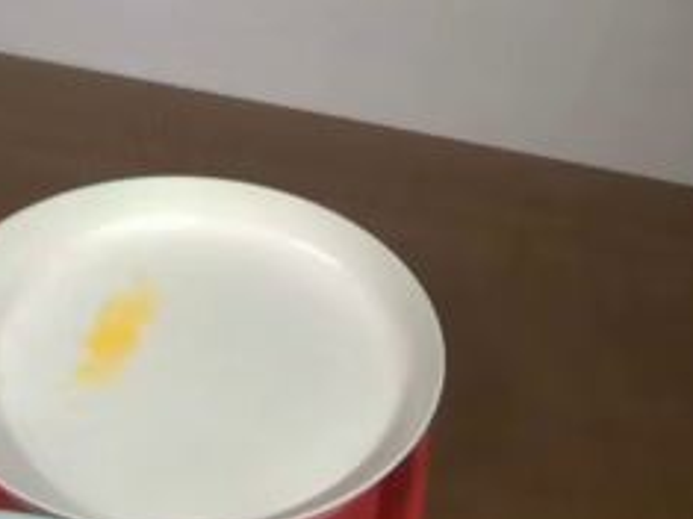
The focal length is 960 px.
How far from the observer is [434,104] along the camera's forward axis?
616mm

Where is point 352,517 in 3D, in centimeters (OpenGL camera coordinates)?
(0.2, -8.6, -32.3)

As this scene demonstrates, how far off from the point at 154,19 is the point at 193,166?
130 mm

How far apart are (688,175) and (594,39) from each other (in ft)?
0.375

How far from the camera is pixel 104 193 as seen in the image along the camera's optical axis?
0.407m

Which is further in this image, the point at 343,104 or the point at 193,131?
the point at 343,104

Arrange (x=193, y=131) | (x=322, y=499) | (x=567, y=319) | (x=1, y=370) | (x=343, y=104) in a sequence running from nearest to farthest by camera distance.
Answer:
(x=322, y=499) → (x=1, y=370) → (x=567, y=319) → (x=193, y=131) → (x=343, y=104)

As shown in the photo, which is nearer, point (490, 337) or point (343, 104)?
point (490, 337)

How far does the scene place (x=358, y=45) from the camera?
599 millimetres

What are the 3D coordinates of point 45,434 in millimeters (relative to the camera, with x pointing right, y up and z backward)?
(-102, -59, -326)

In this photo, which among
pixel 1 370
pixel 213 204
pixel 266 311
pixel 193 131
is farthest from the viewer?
pixel 193 131

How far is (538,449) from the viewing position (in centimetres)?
37.5

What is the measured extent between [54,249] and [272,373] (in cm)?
10.4

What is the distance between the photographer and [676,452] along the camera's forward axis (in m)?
0.387

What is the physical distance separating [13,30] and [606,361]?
0.426 meters

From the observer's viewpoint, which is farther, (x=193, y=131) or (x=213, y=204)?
(x=193, y=131)

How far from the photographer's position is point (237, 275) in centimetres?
40.7

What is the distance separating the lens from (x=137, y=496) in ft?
1.024

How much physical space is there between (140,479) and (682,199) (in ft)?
1.369

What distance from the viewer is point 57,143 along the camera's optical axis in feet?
1.727

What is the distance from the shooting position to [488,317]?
0.450 m

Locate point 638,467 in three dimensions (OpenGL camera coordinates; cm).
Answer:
(11.4, -8.1, -37.4)

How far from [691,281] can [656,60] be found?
15.3cm
